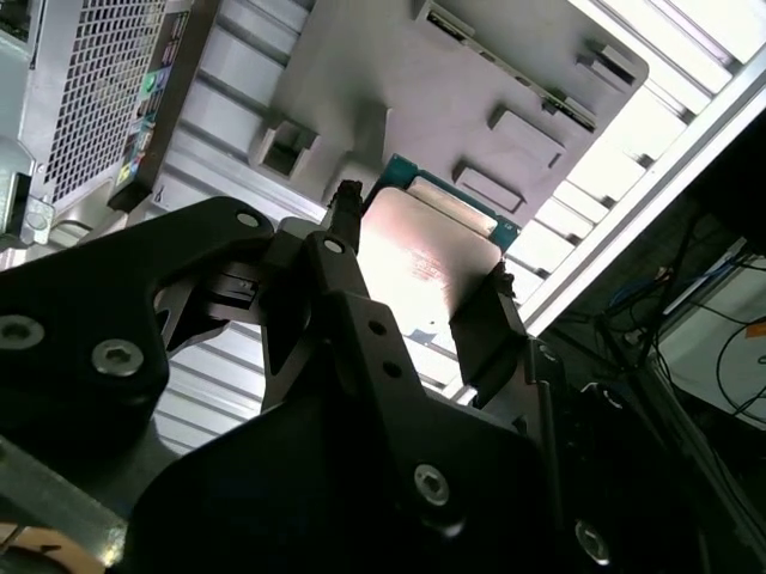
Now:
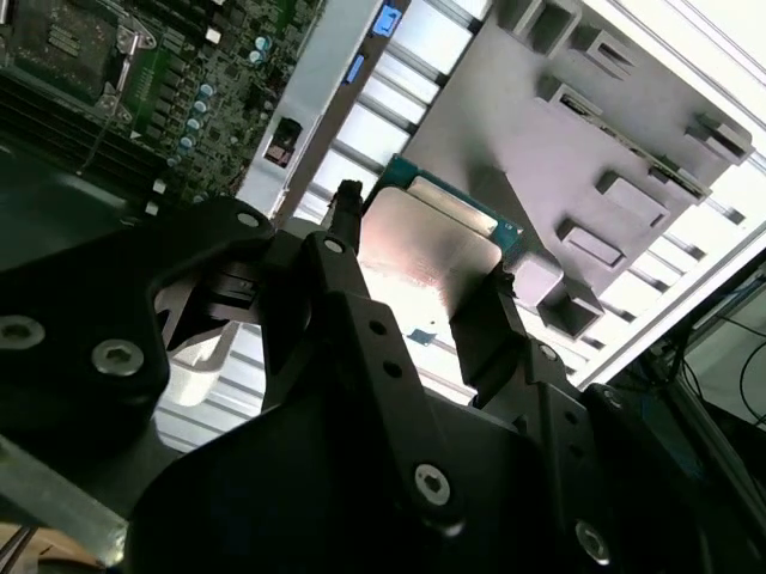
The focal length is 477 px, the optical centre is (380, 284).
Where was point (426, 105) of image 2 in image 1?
[296, 33]
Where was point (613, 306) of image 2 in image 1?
[526, 262]
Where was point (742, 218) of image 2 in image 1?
[652, 161]
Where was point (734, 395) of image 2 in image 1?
[711, 384]
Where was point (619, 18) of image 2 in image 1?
out of view
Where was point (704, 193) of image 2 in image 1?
[596, 126]
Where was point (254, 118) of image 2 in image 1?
hidden
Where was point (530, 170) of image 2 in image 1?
[415, 105]
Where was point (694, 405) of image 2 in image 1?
[664, 392]
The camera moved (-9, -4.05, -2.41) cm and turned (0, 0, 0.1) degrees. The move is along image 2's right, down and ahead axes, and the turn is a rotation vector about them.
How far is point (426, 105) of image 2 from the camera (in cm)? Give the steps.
Match in image 1: (296, 33)
Lens distortion: small
With the camera's turn undone = (296, 33) rotated by (0, 0, -0.1) degrees = (296, 33)
Shift in x = 296 - 426 = -130 px
Pixels from centre = 296 - 380 = -84 px
Depth = (focal length × move right - pixels from centre × move ahead) / shift = (477 × (-9) - (-84) × (-2.41)) / (-130) = (-4293 - 202.44) / (-130) = -4495.44 / (-130) = 34.6 cm
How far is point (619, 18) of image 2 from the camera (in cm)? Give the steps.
Match in image 1: out of view, so can't triangulate
Depth by eye ≈ 30.7 cm
